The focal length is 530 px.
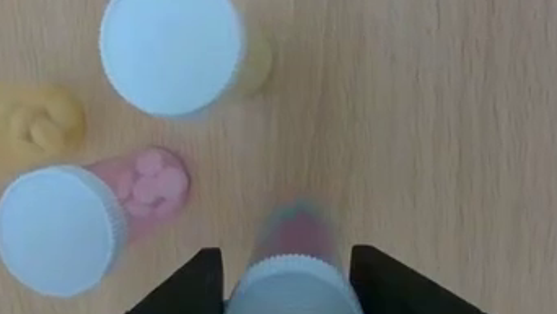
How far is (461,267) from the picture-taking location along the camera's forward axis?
0.505 feet

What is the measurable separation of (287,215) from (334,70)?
43 millimetres

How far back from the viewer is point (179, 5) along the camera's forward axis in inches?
3.60

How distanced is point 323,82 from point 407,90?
0.076 feet

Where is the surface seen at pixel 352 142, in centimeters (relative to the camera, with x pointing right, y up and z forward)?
(2.1, 0.4, 15.3)

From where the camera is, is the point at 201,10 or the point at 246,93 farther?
the point at 246,93

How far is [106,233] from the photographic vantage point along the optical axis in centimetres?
9.8

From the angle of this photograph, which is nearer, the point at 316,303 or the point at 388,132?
the point at 316,303

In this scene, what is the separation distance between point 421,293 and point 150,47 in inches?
2.40

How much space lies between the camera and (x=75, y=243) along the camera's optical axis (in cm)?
9.8

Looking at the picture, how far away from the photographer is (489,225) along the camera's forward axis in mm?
152

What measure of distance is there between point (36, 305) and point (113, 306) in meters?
0.028

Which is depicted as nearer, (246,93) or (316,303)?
(316,303)

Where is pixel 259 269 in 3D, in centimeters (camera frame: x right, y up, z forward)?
(-0.4, -2.0, 9.5)

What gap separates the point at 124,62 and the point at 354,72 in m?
0.075

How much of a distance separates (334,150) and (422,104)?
27 mm

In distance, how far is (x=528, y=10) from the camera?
144mm

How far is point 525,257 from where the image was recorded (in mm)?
152

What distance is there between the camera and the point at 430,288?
0.085 metres

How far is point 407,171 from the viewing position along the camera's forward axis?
15.2cm

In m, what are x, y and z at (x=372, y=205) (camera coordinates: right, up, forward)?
(0.027, -0.014, 0.154)
